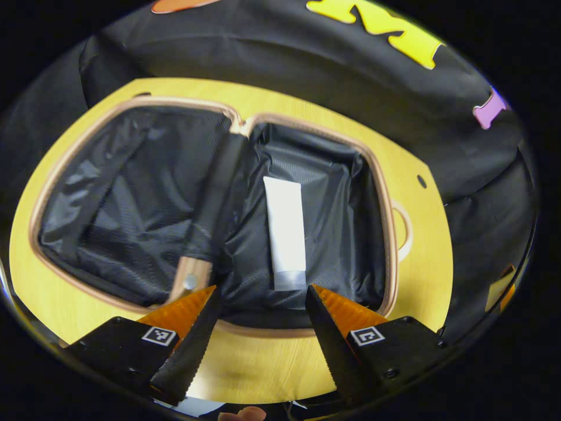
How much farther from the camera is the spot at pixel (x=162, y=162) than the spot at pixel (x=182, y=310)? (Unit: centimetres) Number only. 8.7
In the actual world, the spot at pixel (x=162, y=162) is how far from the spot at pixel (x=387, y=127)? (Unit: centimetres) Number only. 59.8
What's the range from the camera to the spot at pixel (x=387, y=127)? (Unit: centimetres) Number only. 45.5
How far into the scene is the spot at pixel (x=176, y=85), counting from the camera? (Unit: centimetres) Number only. 30.7
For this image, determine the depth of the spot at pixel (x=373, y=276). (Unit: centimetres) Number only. 20.1
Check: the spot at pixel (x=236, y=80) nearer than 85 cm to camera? yes
